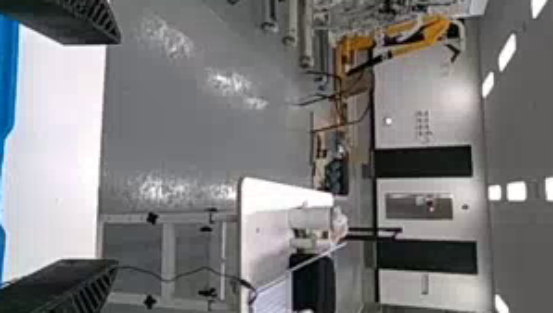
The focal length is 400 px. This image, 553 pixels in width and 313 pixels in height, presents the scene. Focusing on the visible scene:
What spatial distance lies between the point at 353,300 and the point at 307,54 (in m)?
4.98

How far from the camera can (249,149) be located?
9.757ft

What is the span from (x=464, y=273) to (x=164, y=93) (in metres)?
8.19

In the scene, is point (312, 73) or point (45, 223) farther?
point (312, 73)

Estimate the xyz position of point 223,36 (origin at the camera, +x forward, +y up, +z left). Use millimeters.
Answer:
(2628, 796, 351)

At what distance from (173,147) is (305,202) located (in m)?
0.78

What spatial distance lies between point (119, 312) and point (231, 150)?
1.30 metres

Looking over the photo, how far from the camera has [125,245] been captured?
165.1cm

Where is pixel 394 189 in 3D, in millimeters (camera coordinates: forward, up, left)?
(8706, -716, -2516)

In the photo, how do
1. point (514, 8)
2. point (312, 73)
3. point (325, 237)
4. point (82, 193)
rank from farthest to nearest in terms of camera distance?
1. point (514, 8)
2. point (312, 73)
3. point (325, 237)
4. point (82, 193)

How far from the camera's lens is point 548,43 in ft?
15.89

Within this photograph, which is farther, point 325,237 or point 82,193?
point 325,237

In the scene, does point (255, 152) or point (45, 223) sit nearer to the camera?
point (45, 223)

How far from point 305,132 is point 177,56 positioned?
249.6 centimetres

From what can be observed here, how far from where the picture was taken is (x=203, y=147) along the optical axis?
7.695 feet

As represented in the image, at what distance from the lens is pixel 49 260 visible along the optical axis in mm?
457

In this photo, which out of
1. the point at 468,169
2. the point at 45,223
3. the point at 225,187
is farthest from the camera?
the point at 468,169

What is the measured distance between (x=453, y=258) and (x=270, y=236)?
818.4cm

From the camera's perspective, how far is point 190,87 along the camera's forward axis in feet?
7.28

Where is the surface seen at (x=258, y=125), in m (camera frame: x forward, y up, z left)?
(3.172, 0.250, 0.143)

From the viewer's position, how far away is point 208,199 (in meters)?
2.39

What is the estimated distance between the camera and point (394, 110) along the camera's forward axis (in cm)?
857.4

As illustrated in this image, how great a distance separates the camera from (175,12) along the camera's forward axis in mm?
2105
